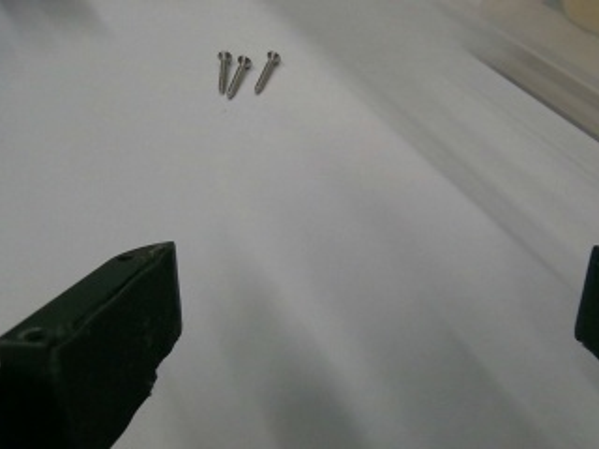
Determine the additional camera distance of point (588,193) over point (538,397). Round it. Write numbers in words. Three centimetres
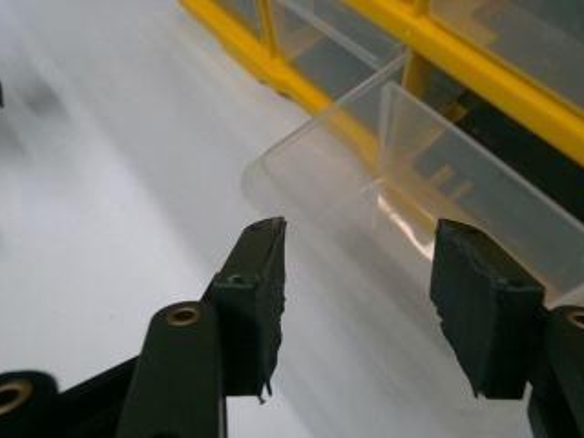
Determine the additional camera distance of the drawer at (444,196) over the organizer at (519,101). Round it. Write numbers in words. Five centimetres
